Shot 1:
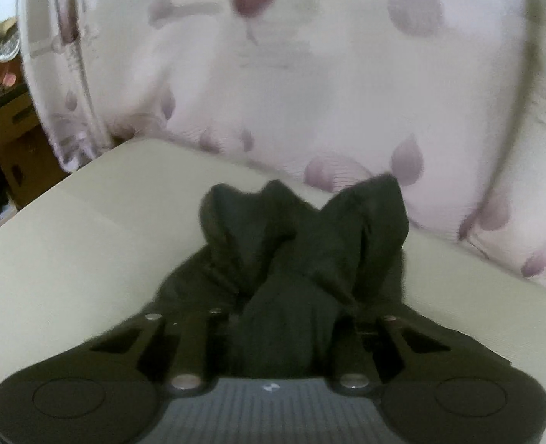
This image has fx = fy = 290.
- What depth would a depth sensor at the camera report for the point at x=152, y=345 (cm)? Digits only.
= 6.9
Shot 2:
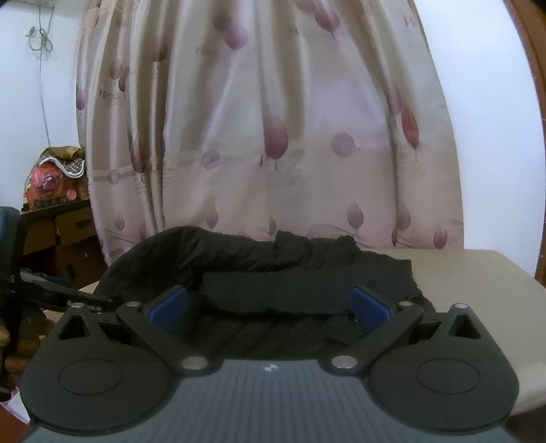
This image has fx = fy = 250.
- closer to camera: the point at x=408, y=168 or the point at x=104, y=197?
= point at x=408, y=168
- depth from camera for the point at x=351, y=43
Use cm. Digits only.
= 55.0
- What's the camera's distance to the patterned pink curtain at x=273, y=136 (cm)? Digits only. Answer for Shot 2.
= 69.4
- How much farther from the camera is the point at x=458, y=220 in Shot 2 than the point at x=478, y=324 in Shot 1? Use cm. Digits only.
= 27.2
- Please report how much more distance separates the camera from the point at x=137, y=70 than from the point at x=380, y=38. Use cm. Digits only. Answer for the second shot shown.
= 34.2
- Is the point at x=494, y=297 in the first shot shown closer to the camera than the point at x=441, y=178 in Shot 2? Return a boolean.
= true
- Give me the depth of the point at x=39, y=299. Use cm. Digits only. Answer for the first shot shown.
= 30.3
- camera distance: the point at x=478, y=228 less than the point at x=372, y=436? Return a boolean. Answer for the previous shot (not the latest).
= false
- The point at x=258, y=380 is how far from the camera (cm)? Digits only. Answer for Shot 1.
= 5.8
